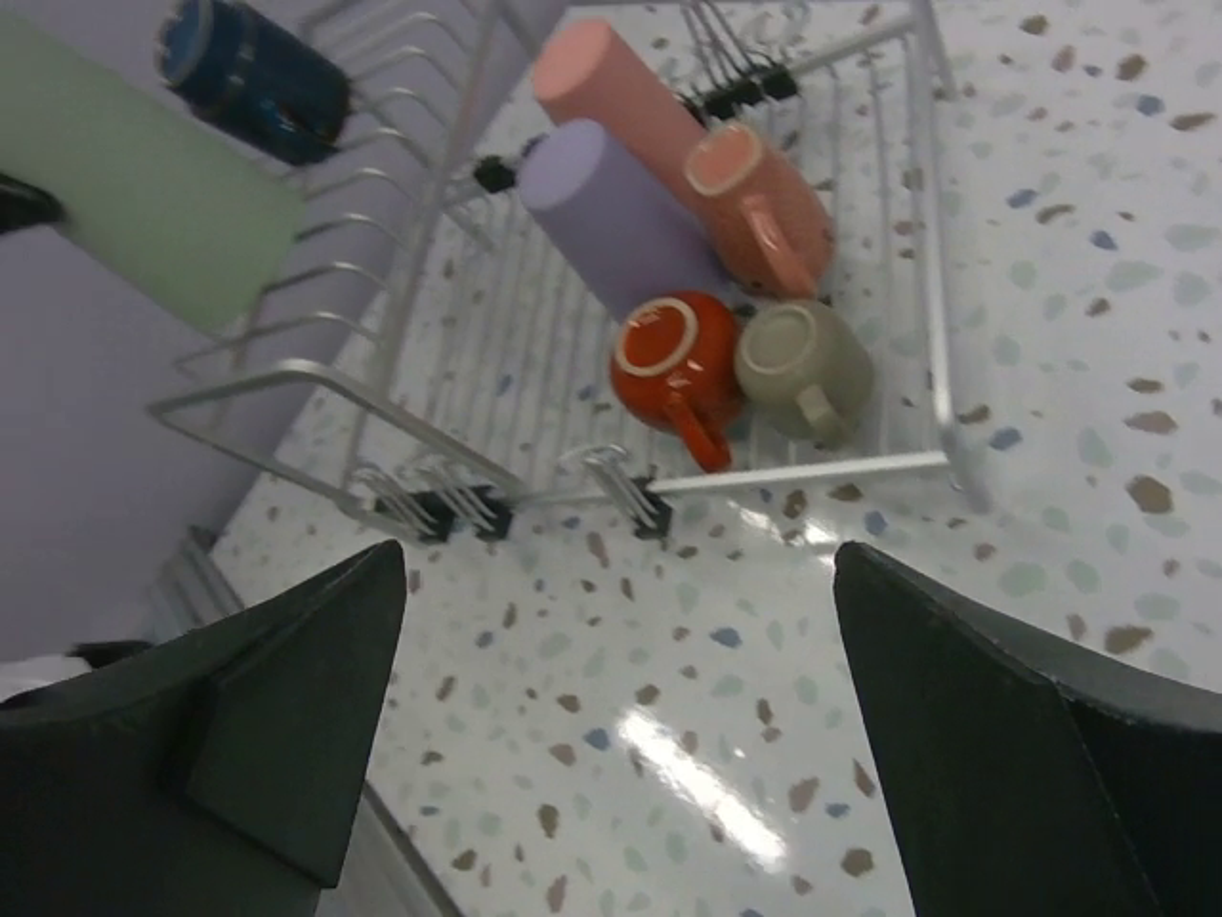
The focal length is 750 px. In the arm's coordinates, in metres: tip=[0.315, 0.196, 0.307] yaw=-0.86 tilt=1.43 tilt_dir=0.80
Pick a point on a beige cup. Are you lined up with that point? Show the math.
Beige cup: pixel (804, 371)
Where the gripper would land if it went straight down: (942, 759)
Error right in the picture ≈ -0.009 m
Error up in the picture ≈ 0.167 m
Picture right, in the arm's axes = (cos(yaw), sin(yaw)) = (cos(-0.86), sin(-0.86)) = (0.652, -0.758)
Picture up, in the arm's axes = (-sin(yaw), cos(yaw)) = (0.758, 0.652)
Move = error right * picture right + error up * picture up = -0.009 * (0.652, -0.758) + 0.167 * (0.758, 0.652) = (0.121, 0.116) m
New position = tip + move = (0.315, 0.196) + (0.121, 0.116) = (0.436, 0.312) m
Length of the move = sqrt(0.121^2 + 0.116^2) = 0.168 m
Lined up (within 0.02 m)? 0.168 >= 0.02, so no
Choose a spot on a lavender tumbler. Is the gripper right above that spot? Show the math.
Lavender tumbler: pixel (634, 243)
Where the gripper would land if it went straight down: (942, 759)
Error right in the picture ≈ -0.084 m
Error up in the picture ≈ 0.266 m
Picture right, in the arm's axes = (cos(yaw), sin(yaw)) = (cos(-0.86), sin(-0.86)) = (0.652, -0.758)
Picture up, in the arm's axes = (-sin(yaw), cos(yaw)) = (0.758, 0.652)
Move = error right * picture right + error up * picture up = -0.084 * (0.652, -0.758) + 0.266 * (0.758, 0.652) = (0.147, 0.237) m
New position = tip + move = (0.315, 0.196) + (0.147, 0.237) = (0.462, 0.433) m
Length of the move = sqrt(0.147^2 + 0.237^2) = 0.279 m
Lined up (within 0.02 m)? 0.279 >= 0.02, so no
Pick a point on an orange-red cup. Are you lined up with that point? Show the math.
Orange-red cup: pixel (673, 362)
Where the gripper would land if it went straight down: (942, 759)
Error right in the picture ≈ -0.076 m
Error up in the picture ≈ 0.194 m
Picture right, in the arm's axes = (cos(yaw), sin(yaw)) = (cos(-0.86), sin(-0.86)) = (0.652, -0.758)
Picture up, in the arm's axes = (-sin(yaw), cos(yaw)) = (0.758, 0.652)
Move = error right * picture right + error up * picture up = -0.076 * (0.652, -0.758) + 0.194 * (0.758, 0.652) = (0.098, 0.184) m
New position = tip + move = (0.315, 0.196) + (0.098, 0.184) = (0.413, 0.380) m
Length of the move = sqrt(0.098^2 + 0.184^2) = 0.208 m
Lined up (within 0.02 m)? 0.208 >= 0.02, so no
